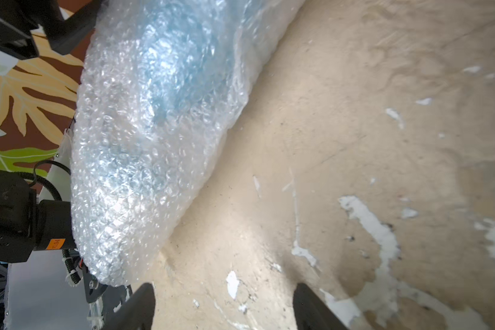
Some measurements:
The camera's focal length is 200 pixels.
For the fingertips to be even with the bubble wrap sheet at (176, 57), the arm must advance 7.9 cm.
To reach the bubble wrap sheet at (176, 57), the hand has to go left.
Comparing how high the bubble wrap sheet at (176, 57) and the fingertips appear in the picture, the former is higher.
